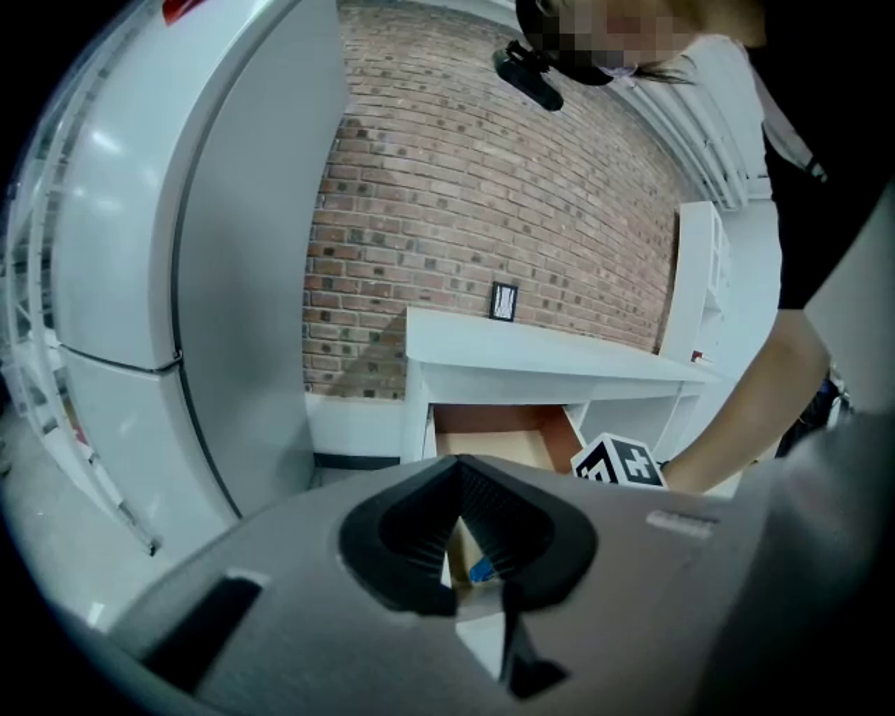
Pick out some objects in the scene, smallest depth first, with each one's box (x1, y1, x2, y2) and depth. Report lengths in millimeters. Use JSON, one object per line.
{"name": "black and white marker cube", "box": [572, 434, 667, 488], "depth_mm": 146}
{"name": "small black framed sign", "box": [489, 282, 519, 322], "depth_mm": 832}

